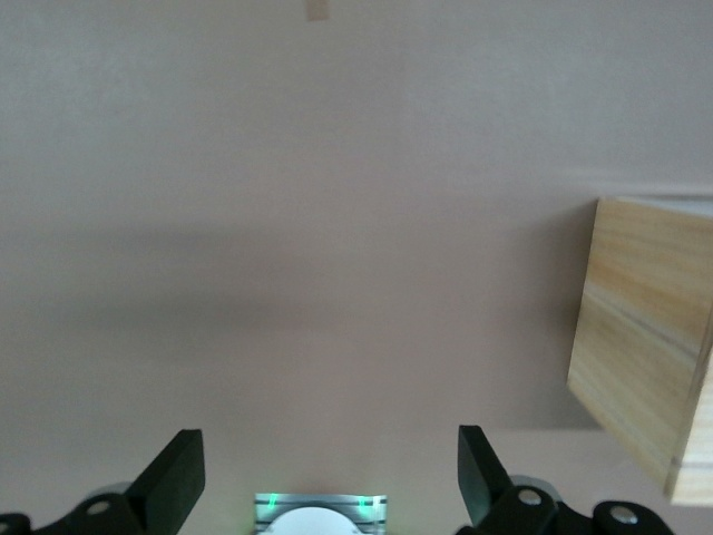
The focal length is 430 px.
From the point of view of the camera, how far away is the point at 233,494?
63.5cm

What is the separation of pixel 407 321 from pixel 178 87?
1.261ft

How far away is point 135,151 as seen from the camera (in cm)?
49.4

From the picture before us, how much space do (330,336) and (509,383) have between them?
25.4cm

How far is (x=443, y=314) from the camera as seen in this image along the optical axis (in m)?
0.557

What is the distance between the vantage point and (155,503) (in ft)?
0.382

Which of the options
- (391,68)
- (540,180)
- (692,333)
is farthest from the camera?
(540,180)

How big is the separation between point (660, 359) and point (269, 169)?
0.450 m

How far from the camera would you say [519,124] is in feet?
1.614

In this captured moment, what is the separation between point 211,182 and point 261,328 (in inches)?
7.56

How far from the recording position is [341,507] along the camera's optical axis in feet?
2.116

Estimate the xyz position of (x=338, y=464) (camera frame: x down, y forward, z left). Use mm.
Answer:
(277, 622, 32)

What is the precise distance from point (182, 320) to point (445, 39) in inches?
18.06

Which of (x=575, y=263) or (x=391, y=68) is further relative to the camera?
(x=575, y=263)

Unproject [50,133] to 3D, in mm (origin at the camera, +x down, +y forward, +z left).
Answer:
(-158, 487, 352)

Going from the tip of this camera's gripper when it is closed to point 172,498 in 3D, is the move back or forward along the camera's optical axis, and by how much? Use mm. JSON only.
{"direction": "back", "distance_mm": 38}

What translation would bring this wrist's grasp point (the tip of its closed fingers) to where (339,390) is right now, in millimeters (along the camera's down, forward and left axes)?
(99, 423, 18)

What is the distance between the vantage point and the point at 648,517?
0.305ft

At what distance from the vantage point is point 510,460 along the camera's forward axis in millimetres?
624

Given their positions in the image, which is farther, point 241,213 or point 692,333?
point 241,213

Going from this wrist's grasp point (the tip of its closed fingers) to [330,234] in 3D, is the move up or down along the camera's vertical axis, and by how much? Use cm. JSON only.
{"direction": "up", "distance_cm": 10.8}

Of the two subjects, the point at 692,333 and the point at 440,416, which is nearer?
the point at 692,333

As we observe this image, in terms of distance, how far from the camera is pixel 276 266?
0.536m

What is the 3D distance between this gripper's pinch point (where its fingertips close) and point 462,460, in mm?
49

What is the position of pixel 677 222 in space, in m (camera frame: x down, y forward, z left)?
(-0.046, 0.391, -0.290)

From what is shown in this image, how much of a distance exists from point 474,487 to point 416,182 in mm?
417

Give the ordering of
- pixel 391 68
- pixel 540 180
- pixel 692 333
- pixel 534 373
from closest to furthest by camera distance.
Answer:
1. pixel 692 333
2. pixel 391 68
3. pixel 540 180
4. pixel 534 373
